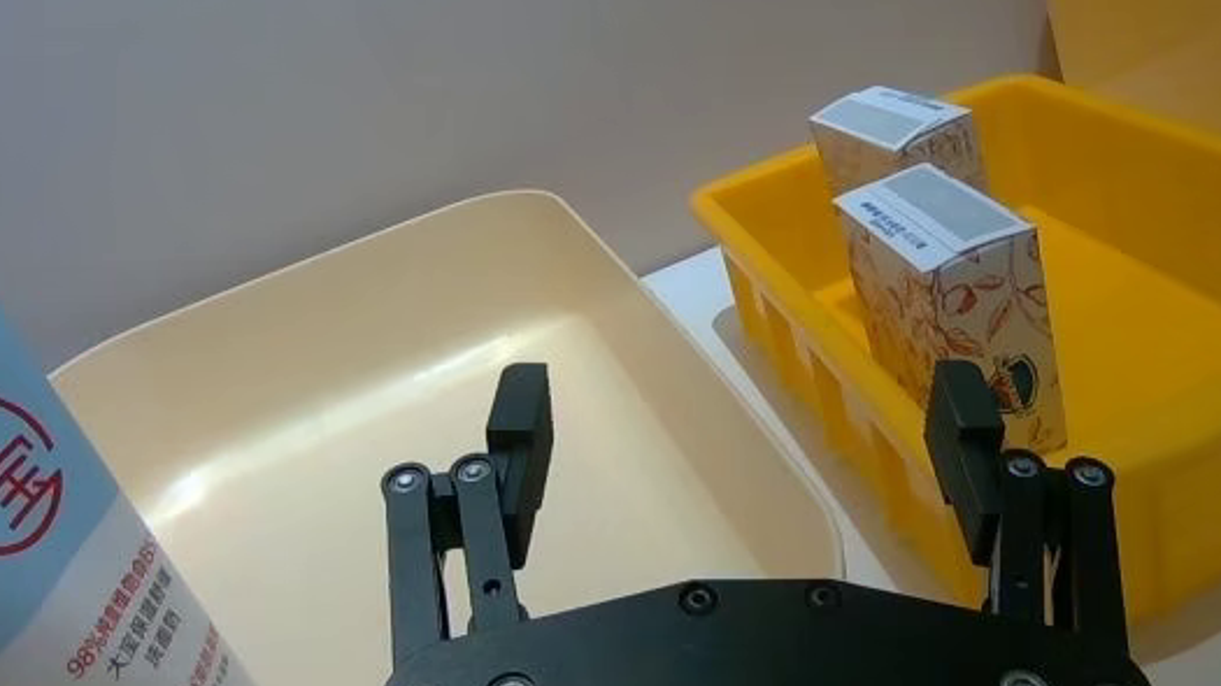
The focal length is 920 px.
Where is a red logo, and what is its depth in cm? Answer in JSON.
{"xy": [17, 482], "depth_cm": 20.2}
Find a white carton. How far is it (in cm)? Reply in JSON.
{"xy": [875, 133], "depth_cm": 33.9}
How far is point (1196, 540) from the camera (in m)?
0.239
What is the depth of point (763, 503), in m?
0.269
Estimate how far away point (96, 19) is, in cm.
38.6
